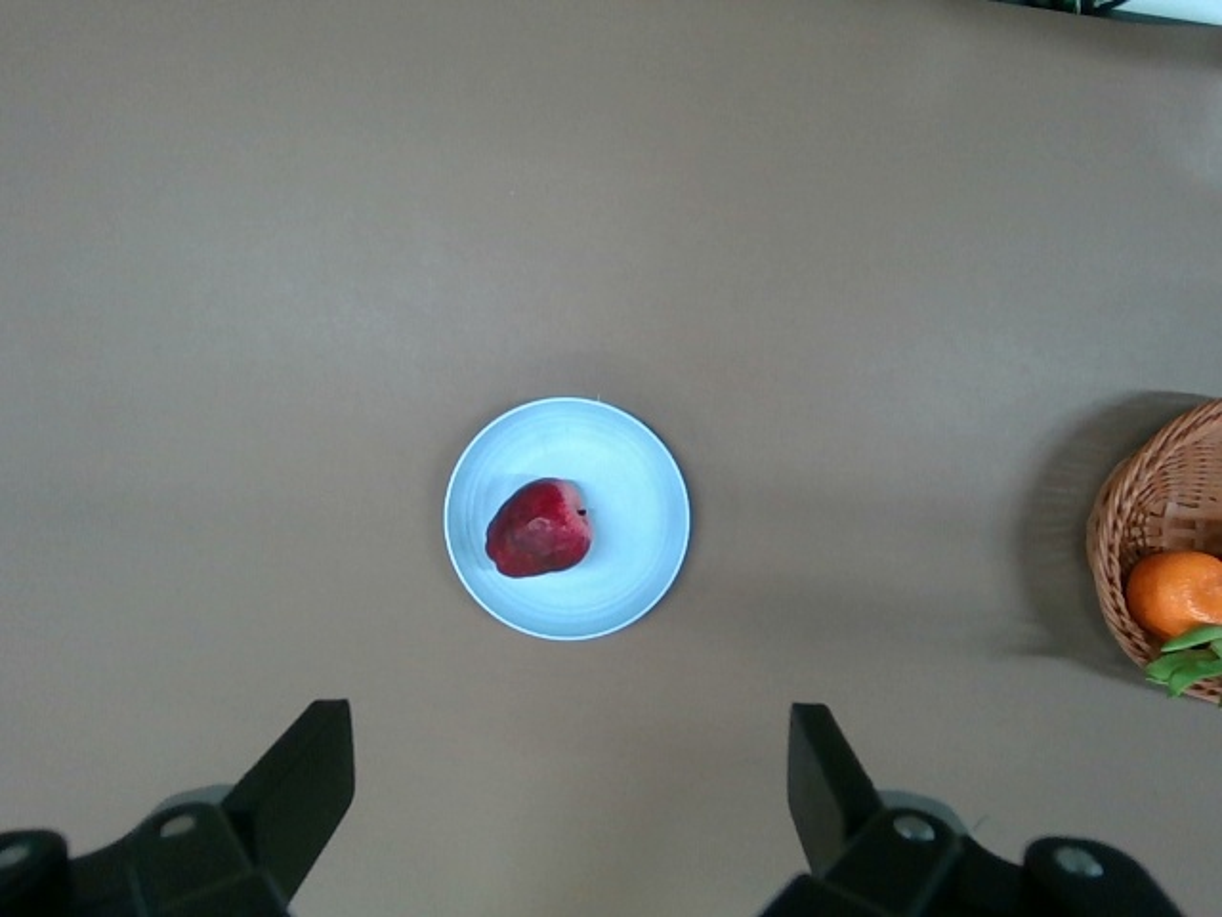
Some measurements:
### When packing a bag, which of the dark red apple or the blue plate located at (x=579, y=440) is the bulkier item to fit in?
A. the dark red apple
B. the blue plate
B

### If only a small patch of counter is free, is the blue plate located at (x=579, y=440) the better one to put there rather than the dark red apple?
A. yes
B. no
B

